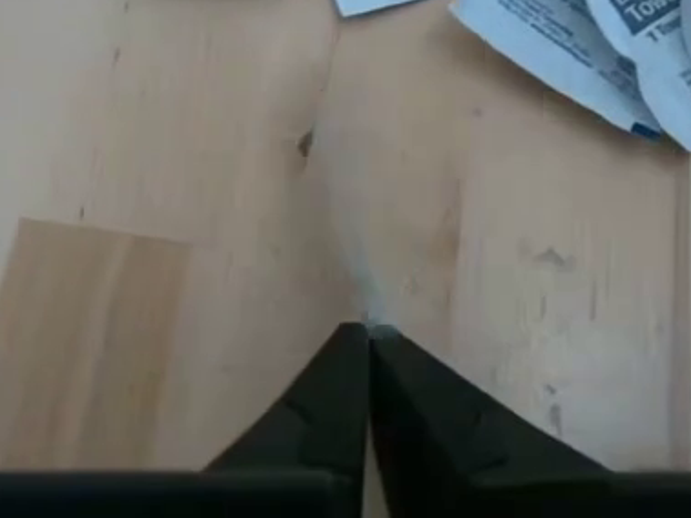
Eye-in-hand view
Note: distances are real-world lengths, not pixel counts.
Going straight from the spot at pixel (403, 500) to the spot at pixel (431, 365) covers 1.9 cm.
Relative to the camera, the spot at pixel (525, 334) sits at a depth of 10.3 cm.
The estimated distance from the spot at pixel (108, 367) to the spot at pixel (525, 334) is 7.2 cm.
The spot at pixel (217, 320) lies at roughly 10.3 cm from the camera.
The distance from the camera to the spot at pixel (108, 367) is 10.1 cm.
